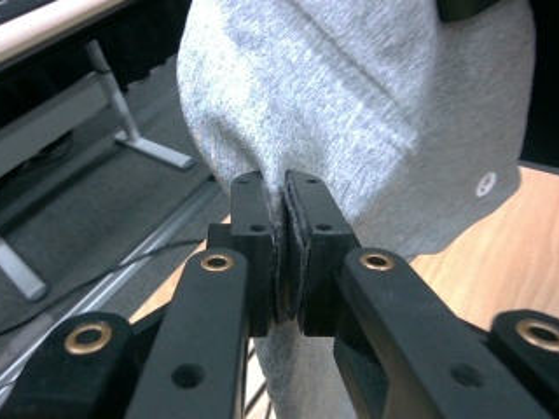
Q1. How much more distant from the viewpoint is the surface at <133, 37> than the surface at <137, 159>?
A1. Around 34.4cm.

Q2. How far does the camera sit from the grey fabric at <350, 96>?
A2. Around 15.2cm.

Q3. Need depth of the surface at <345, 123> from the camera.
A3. Around 15.1cm.

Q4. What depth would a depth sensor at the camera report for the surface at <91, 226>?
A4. Around 148.7cm.

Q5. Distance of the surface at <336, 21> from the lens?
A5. Around 14.4cm.

